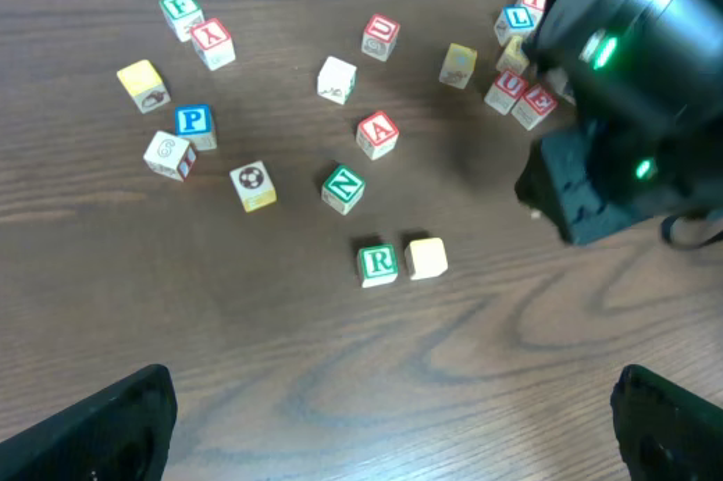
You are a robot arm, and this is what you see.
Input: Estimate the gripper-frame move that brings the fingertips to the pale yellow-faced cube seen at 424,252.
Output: right by 0.031 m; down by 0.122 m; forward by 0.286 m
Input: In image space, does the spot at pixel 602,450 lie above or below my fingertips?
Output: below
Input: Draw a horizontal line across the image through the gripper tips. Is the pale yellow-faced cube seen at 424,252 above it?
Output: yes
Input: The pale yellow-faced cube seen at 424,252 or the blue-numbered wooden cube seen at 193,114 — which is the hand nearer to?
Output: pale yellow-faced cube
